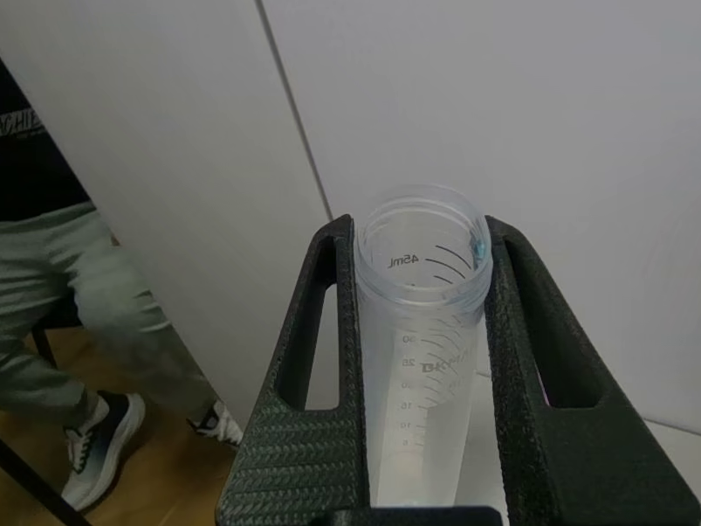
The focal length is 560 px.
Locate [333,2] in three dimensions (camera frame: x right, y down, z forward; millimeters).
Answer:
(-11, -169, 362)

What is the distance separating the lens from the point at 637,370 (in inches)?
17.19

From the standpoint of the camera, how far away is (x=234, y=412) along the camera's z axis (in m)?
1.14

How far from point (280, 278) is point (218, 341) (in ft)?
0.97

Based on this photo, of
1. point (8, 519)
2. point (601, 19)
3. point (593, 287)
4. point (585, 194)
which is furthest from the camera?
point (8, 519)

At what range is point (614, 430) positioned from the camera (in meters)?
0.07

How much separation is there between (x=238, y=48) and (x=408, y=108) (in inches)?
5.83

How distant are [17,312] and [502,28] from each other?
1.14 meters

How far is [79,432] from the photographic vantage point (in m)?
1.48

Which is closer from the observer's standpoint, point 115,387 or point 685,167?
point 685,167

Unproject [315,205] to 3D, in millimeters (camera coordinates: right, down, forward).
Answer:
(-31, -53, 520)

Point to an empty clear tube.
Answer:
(419,353)

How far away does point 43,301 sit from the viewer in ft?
3.87

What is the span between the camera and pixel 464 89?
35.5cm

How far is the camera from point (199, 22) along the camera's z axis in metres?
0.44

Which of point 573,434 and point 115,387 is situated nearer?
point 573,434

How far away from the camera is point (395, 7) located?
0.34 m

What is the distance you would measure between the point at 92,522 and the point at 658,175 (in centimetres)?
157.3
